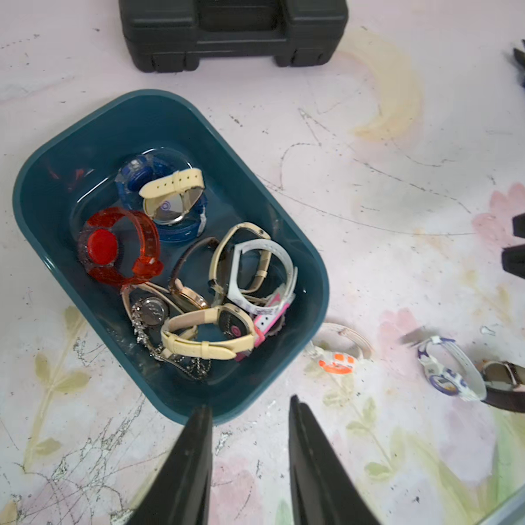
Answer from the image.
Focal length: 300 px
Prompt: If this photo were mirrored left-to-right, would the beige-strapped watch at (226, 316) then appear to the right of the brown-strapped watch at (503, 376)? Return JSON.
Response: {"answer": "yes"}

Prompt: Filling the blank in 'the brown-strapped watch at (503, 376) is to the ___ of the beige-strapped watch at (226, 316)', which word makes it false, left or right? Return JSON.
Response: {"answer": "left"}

